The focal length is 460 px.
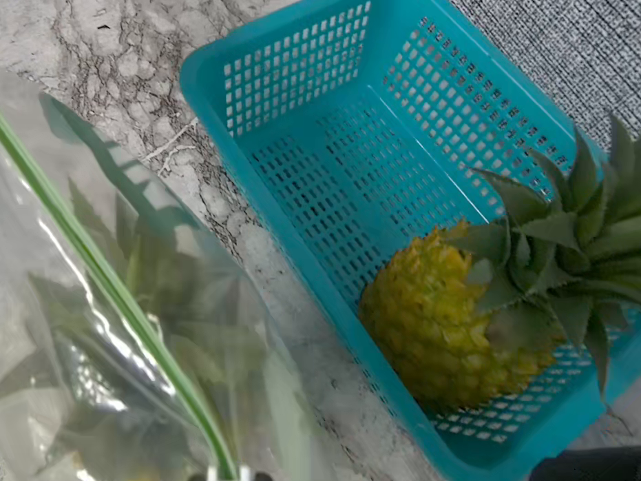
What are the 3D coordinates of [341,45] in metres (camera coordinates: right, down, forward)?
(0.016, -0.182, 0.478)

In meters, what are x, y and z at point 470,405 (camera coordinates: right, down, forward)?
(0.099, 0.107, 0.348)

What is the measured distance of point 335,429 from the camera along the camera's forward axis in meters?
0.380

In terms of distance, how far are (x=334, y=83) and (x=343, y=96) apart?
1.9 centimetres

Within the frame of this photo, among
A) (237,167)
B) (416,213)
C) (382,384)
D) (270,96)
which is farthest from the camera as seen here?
(416,213)

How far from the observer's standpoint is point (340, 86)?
517 mm

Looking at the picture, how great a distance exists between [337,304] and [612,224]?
14.9 centimetres

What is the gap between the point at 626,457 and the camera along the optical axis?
34.0cm

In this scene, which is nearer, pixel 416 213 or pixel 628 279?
pixel 628 279

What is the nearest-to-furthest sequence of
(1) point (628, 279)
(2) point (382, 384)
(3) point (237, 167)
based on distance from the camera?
(1) point (628, 279), (2) point (382, 384), (3) point (237, 167)

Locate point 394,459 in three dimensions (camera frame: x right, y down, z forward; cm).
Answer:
(5.4, 16.2, 38.4)

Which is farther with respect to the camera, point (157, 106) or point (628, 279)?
point (157, 106)

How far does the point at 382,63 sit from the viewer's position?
0.516 meters

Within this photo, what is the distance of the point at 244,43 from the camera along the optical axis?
0.388 metres

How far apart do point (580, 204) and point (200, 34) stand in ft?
1.425

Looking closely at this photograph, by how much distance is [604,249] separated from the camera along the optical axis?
0.232 metres

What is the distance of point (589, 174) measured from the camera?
9.62 inches

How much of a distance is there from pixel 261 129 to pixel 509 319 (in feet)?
0.999

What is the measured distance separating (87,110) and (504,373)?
42.3 centimetres

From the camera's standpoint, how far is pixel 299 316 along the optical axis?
0.410 m

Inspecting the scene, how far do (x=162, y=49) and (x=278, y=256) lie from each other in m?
0.265

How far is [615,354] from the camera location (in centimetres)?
34.7

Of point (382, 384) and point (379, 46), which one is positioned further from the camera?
point (379, 46)
